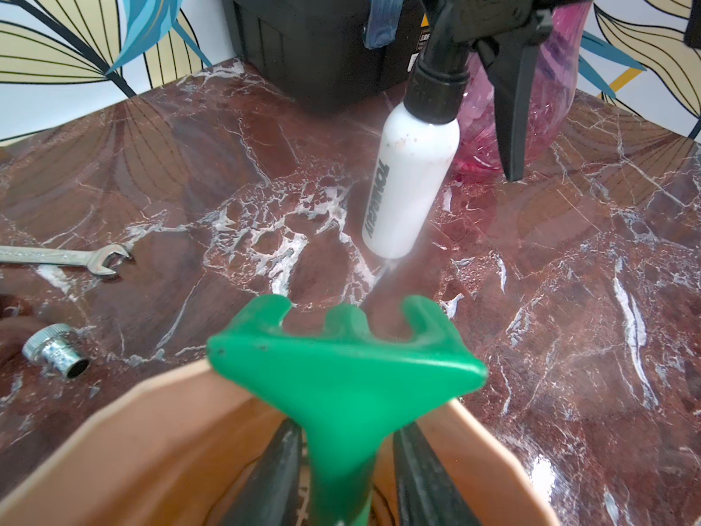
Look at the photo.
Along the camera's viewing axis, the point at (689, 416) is 8.5 in out.
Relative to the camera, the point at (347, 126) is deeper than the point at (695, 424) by 5.3 in.
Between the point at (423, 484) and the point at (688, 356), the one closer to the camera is the point at (423, 484).
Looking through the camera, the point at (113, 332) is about 7.8 in away.
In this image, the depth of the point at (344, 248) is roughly 10.0 in.
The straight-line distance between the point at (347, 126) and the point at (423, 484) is 13.5 in.
